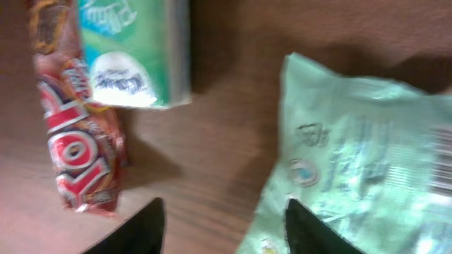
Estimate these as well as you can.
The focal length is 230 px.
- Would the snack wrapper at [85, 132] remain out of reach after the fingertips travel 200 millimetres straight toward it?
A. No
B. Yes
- A
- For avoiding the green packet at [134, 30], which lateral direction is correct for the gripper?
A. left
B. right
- B
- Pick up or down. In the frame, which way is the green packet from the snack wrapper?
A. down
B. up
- B
